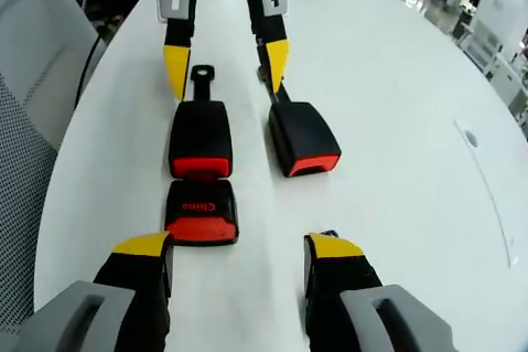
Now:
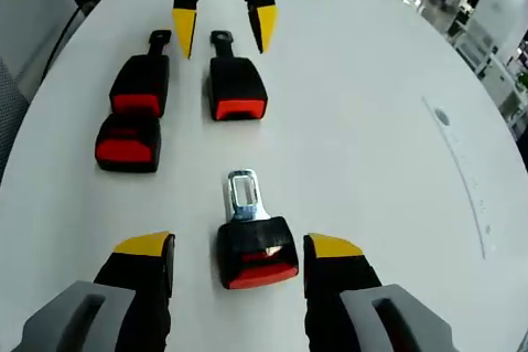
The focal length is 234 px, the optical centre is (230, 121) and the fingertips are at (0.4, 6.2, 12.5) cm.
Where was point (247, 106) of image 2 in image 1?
[321, 162]
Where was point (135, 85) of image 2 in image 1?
[198, 145]
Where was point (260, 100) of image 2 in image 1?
[335, 156]
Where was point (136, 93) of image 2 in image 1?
[201, 157]
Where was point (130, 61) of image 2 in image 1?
[180, 110]
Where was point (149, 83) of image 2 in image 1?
[215, 144]
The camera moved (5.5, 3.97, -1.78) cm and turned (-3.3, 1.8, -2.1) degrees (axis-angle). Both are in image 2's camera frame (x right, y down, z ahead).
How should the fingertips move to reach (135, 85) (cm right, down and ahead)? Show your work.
Same point in image 1: (198, 145)
Lens distortion: too large to triangulate
Estimated depth ≈ 19.6 cm
Right of the camera ≈ -8.6 cm
Down from the camera ≈ -3.2 cm
From the fingertips = (right, down, depth) − fingertips = (-8.6, -3.2, 19.6) − (0.4, 6.2, 12.5) = (-9.0, -9.4, 7.1) cm
Is that point where the fingertips would close? no
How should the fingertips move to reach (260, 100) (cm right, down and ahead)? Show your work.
Same point in image 1: (335, 156)
Lens distortion: too large to triangulate
Estimated depth ≈ 20.8 cm
Right of the camera = (x − centre x) × depth / focal length = (260 − 230) × 20.8 / 234 = 2.7 cm
Down from the camera = (y − centre y) × depth / focal length = (100 − 121) × 20.8 / 234 = -1.9 cm
From the fingertips = (right, down, depth) − fingertips = (2.7, -1.9, 20.8) − (0.4, 6.2, 12.5) = (2.3, -8.1, 8.3) cm
Is that point where the fingertips would close? no
